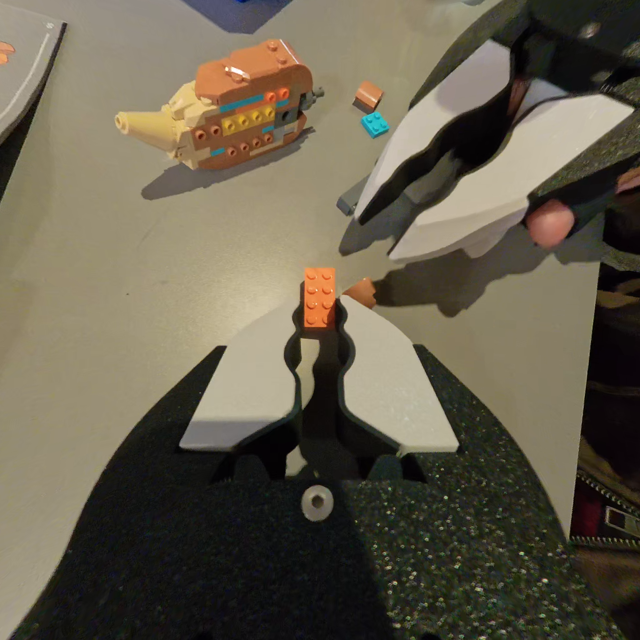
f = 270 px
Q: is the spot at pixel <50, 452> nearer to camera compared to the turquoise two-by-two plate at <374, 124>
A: Yes.
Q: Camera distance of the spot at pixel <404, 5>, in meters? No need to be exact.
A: 0.24 meters.
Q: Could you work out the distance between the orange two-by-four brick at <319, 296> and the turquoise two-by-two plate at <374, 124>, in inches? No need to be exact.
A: 6 inches.
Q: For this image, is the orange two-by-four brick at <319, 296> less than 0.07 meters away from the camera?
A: No.
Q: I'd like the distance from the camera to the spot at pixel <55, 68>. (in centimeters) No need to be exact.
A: 15 centimeters.
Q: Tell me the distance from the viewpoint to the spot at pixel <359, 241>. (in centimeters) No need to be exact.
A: 17 centimeters.
